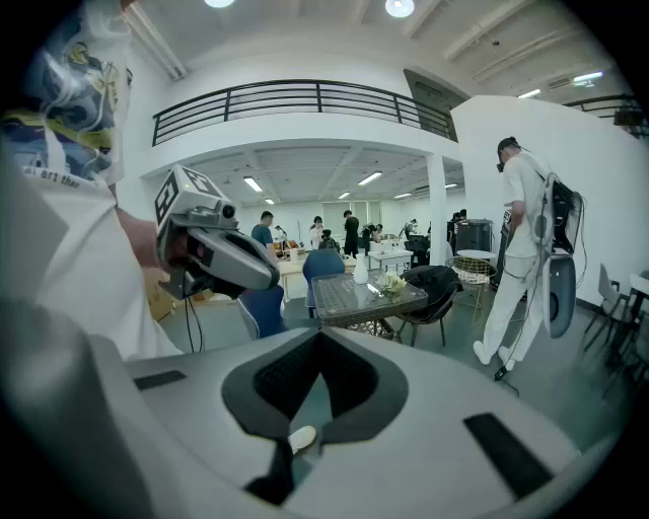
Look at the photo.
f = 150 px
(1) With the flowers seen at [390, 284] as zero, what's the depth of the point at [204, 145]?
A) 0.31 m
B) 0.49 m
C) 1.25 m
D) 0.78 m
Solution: D
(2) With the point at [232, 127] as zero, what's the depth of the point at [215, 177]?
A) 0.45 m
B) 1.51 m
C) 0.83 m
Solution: B
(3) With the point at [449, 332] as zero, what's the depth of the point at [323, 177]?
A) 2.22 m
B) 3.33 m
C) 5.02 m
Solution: B
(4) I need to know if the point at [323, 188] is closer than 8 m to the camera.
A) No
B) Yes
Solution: B
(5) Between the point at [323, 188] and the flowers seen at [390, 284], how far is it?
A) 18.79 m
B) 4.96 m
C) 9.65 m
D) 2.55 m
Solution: B
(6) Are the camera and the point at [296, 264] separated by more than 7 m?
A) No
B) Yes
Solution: A
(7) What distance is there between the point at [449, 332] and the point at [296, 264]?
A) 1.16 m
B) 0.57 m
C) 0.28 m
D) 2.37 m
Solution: D
